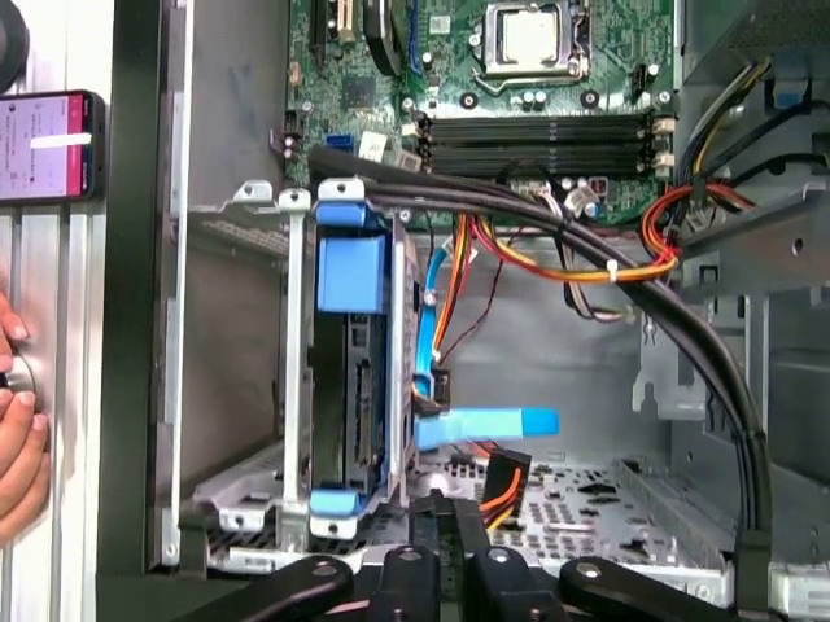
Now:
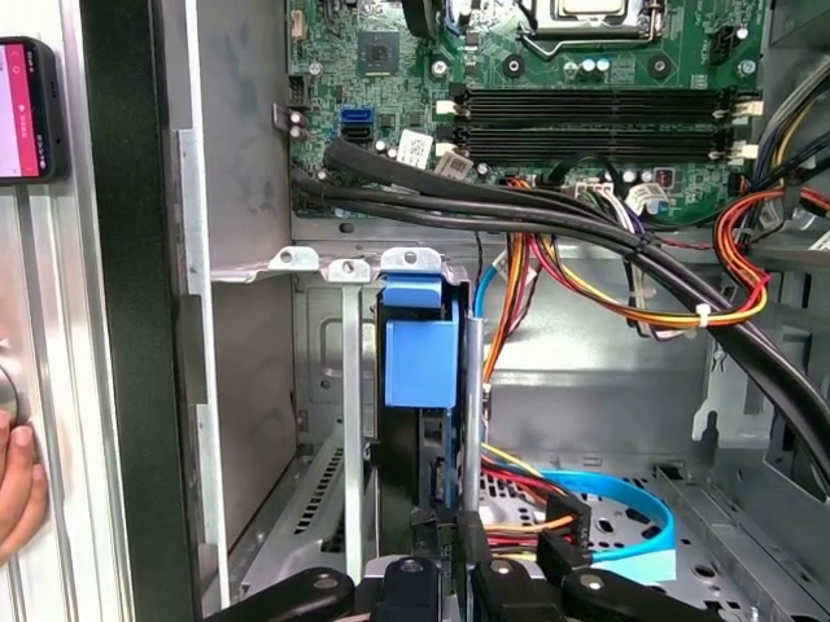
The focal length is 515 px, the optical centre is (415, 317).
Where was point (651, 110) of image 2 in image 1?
[584, 132]
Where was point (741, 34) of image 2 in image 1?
[652, 70]
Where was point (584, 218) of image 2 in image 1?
[514, 202]
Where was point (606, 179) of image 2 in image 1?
[545, 184]
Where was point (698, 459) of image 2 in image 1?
[659, 454]
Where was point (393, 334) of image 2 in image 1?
[326, 250]
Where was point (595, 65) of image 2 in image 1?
[534, 97]
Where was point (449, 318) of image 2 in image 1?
[372, 238]
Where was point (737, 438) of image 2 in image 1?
[675, 409]
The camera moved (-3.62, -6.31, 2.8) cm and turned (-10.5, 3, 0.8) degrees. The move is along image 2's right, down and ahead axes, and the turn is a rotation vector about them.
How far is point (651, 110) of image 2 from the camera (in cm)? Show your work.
In image 1: (584, 132)
Lens distortion: small
With the camera's turn undone = (584, 132) rotated by (10.5, -3, -0.8) degrees = (565, 18)
Shift in y = 18 - 110 = -92 px
Pixels from centre = 18 - 317 = -299 px
Depth = (focal length · move down - pixels from centre · move ahead) / shift = (515 · (-6.31) - (-299) · 2.8) / (-92) = (-3249.65 - (-837.2)) / (-92) = -2412.45 / (-92) = 26.2 cm
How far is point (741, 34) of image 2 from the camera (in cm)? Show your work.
In image 1: (652, 70)
Lens distortion: small
With the camera's turn undone = (652, 70) rotated by (10.5, -3, -0.8) degrees = (641, -54)
Shift in x = 641 - 741 = -100 px
Pixels from centre = 641 - 415 = 226 px
Depth = (focal length · move right - pixels from centre · move ahead) / shift = (515 · (-3.62) - 226 · 2.8) / (-100) = (-1864.3 - 632.8) / (-100) = -2497.1 / (-100) = 25.0 cm
